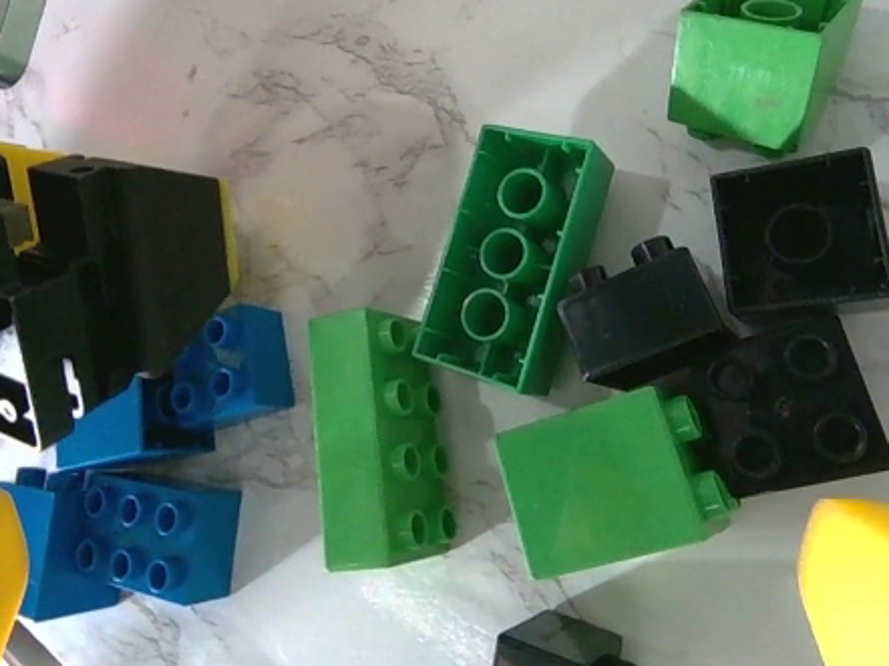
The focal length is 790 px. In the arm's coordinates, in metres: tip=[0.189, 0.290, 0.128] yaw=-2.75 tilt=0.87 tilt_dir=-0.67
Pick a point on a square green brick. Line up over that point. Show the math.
Square green brick: at (606, 487)
Spot straight below the gripper: (618, 514)
Gap right in the picture ≈ -0.002 m
Gap up in the picture ≈ 0.005 m
Picture right, in the arm's axes = (cos(yaw), sin(yaw)) = (cos(-2.75), sin(-2.75)) = (-0.924, -0.382)
Picture up, in the arm's axes = (-sin(yaw), cos(yaw)) = (0.382, -0.924)
Move = gap right × picture right + gap up × picture up = -0.002 × (-0.924, -0.382) + 0.005 × (0.382, -0.924) = (0.004, -0.004) m
New position = tip + move = (0.189, 0.290) + (0.004, -0.004) = (0.193, 0.286) m
Length of the move = √(0.004² + (-0.004)²) = 0.006 m
Lined up already (within 0.02 m)? 0.006 < 0.02, so yes
